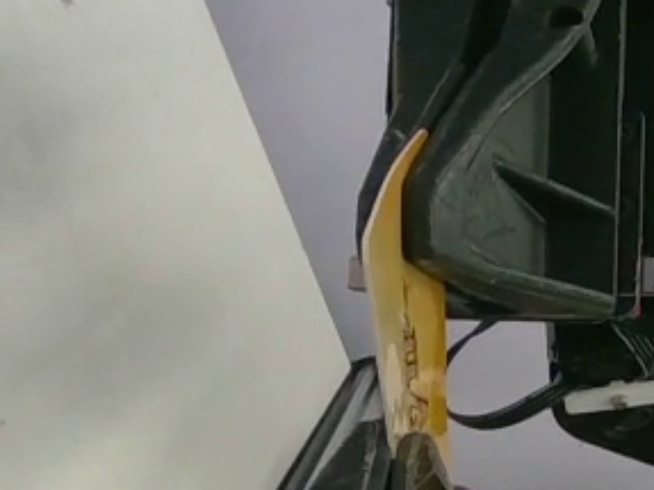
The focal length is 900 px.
- range delta the spot at (42, 53) minus the spot at (611, 386): 18.6 centimeters
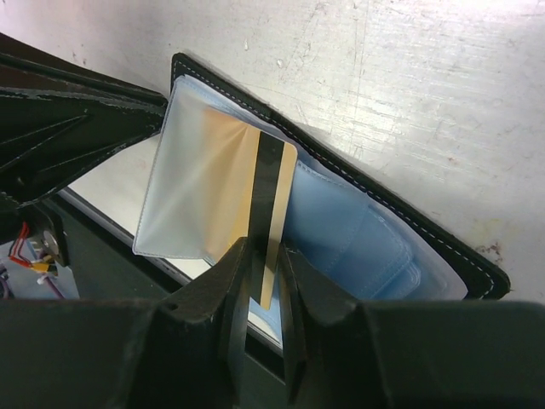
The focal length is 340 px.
- range delta the spot at (182, 200) minus the spot at (433, 266): 6.6 centimeters
